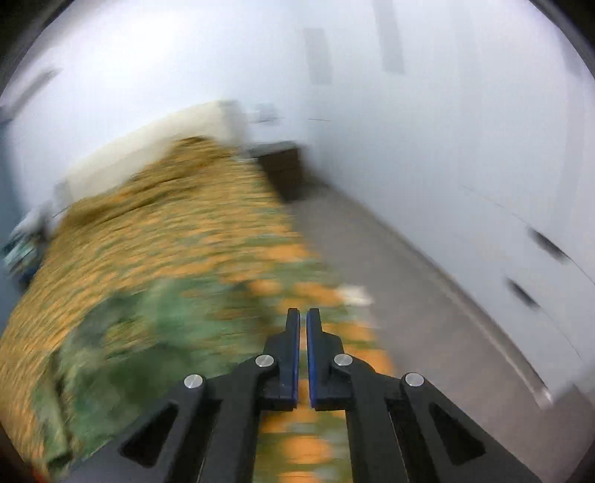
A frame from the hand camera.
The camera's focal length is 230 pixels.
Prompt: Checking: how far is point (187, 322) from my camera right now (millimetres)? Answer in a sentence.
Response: The depth of point (187, 322) is 342 millimetres.

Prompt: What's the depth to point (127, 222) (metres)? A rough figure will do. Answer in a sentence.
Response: The range from the camera to point (127, 222) is 0.96 metres.

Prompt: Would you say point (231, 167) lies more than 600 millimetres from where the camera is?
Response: yes

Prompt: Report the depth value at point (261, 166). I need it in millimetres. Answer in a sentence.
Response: Measured from the camera, point (261, 166) is 1563 millimetres away.

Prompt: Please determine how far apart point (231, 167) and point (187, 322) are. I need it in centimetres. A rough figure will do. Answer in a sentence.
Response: The distance from point (231, 167) to point (187, 322) is 110 centimetres.

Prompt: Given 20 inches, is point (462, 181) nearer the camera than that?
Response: no

